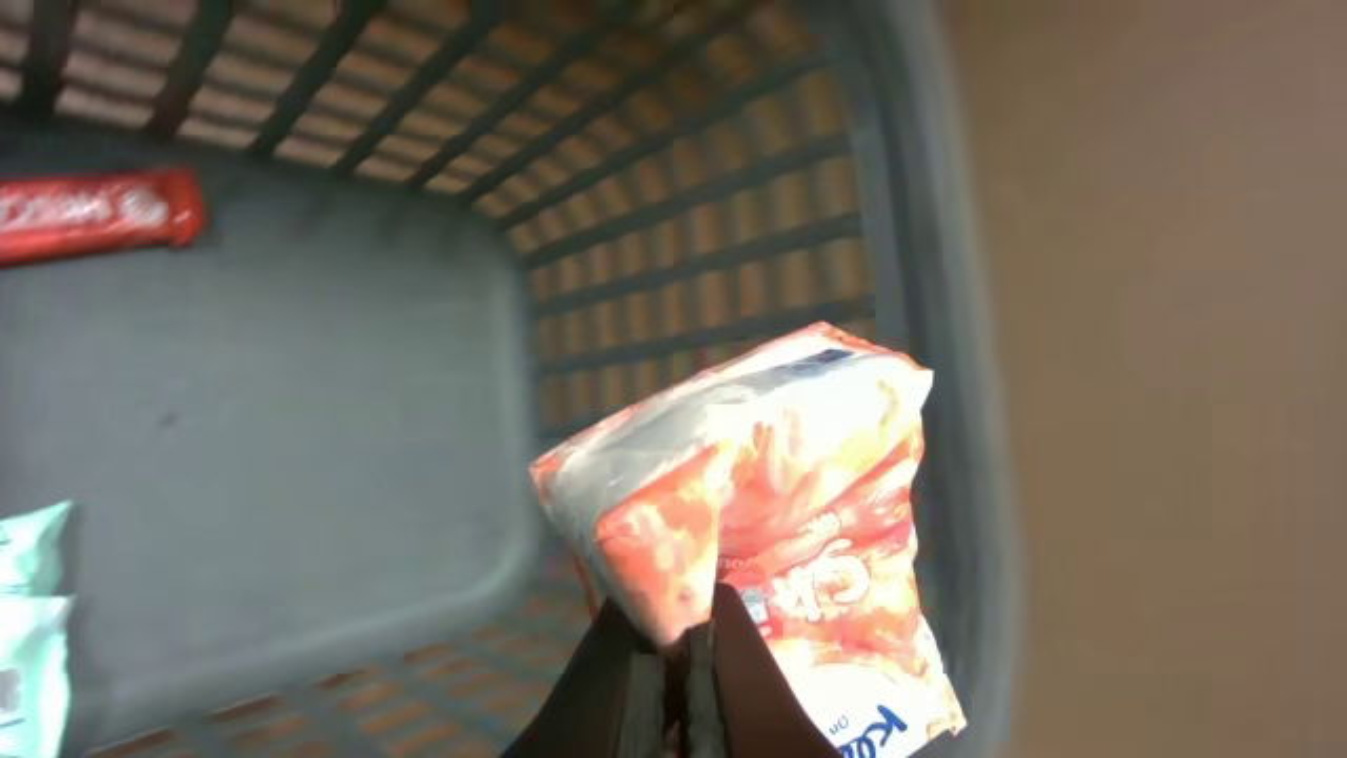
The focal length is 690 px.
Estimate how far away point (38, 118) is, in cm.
25.2
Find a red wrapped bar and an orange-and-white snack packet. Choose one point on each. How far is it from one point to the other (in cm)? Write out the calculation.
Red wrapped bar: pixel (95, 211), depth ~ 25.9 cm
Orange-and-white snack packet: pixel (758, 506), depth ~ 9.9 cm
Gap in the image plane ~ 24.9 cm
Depth gap = 25.9 - 9.9 = 16.0 cm
Straight-line distance = sqrt(gap in the image plane**2 + depth gap**2) = sqrt(24.9**2 + 16.0**2) = 29.6 cm
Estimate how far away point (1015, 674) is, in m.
0.247
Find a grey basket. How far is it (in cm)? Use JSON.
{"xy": [842, 234], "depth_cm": 28.5}
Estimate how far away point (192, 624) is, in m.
0.271
